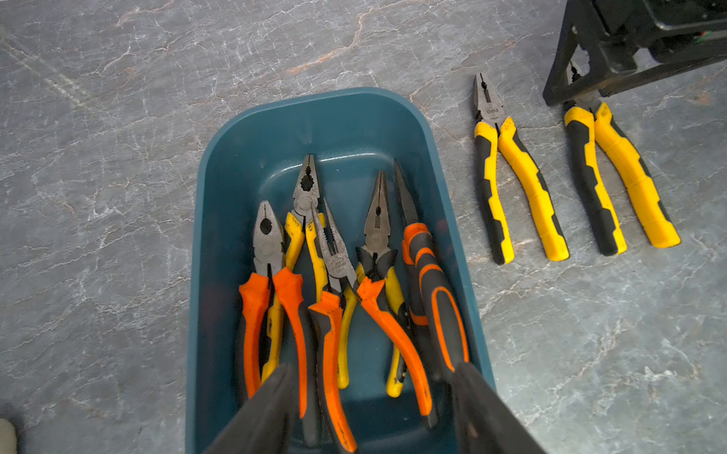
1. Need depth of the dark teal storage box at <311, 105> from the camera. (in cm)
20.9 centimetres.
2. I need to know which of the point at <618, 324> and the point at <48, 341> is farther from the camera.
The point at <48, 341> is deeper.
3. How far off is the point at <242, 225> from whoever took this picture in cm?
Close to 22.9 centimetres.
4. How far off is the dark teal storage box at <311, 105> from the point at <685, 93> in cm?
My estimate is 35.2 centimetres.
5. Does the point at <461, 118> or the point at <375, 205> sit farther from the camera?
It would be the point at <461, 118>.
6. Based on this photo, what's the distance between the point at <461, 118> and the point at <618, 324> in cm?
The distance is about 20.4 centimetres.
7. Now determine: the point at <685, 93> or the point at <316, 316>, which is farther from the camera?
The point at <685, 93>.
